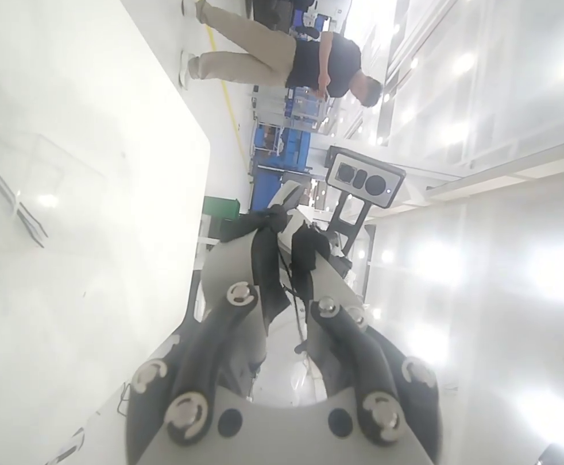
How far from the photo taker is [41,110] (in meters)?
0.262

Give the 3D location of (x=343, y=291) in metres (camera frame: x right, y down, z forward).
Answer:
(0.025, 0.024, 0.099)

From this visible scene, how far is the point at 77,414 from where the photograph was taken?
369 millimetres

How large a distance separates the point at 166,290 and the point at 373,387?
26.47 inches

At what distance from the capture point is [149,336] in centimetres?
58.2

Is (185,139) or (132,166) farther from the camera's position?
(185,139)

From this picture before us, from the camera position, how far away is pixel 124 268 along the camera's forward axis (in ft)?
1.468

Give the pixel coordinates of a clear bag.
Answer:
(70,169)

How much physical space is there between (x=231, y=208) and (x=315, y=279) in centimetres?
276.4

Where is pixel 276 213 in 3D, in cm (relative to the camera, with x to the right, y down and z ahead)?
(-0.2, -1.0, 13.6)

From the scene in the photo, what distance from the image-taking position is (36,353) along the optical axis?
0.289m

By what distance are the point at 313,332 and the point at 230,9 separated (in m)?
3.968

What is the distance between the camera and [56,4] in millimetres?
265

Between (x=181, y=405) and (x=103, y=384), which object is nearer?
(x=181, y=405)

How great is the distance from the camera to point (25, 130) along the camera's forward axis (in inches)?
9.78

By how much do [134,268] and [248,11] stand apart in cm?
450.0

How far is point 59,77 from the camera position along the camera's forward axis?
0.277 m

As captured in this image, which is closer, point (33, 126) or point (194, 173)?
point (33, 126)
